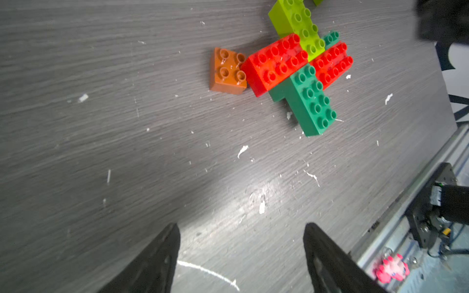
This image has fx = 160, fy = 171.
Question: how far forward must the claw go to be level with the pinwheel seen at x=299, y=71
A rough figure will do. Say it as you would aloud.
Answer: eleven centimetres

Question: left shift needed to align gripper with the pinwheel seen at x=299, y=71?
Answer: no

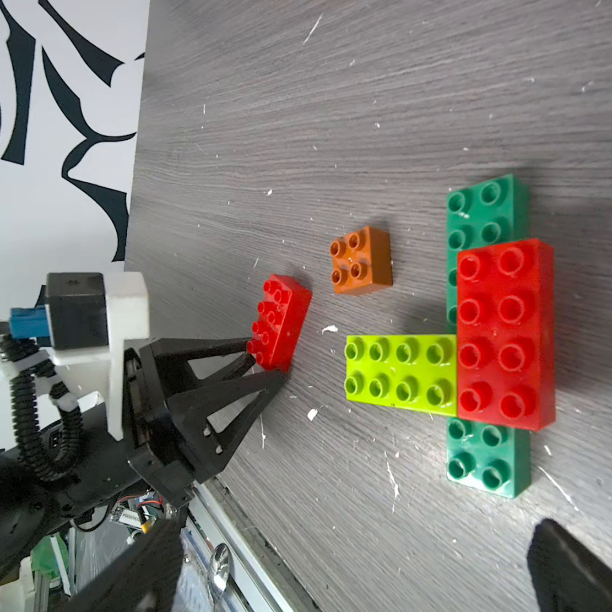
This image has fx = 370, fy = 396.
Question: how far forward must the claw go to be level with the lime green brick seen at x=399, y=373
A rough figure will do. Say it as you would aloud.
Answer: eight centimetres

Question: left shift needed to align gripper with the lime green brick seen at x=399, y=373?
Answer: no

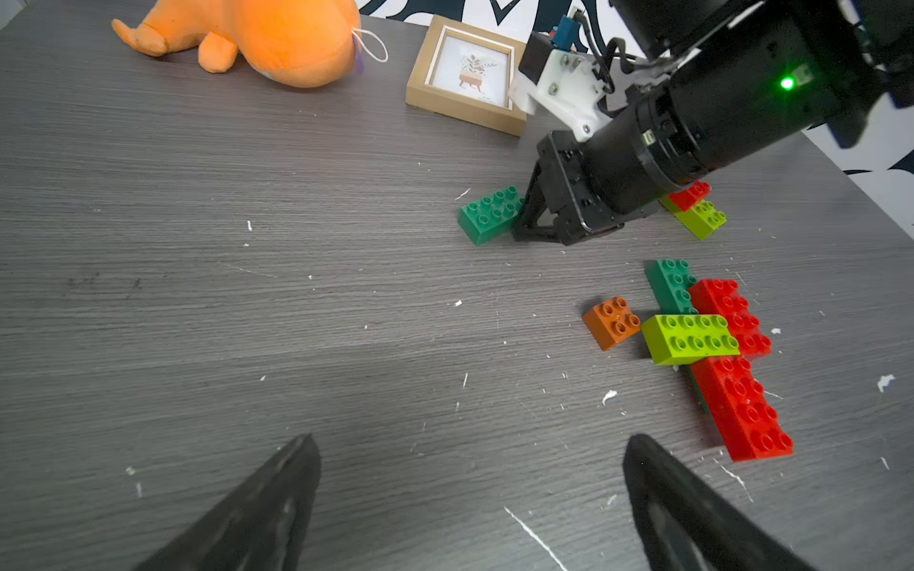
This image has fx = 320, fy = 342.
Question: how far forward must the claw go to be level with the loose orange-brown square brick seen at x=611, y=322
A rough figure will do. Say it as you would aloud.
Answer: fifteen centimetres

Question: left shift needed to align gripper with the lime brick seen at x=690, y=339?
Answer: no

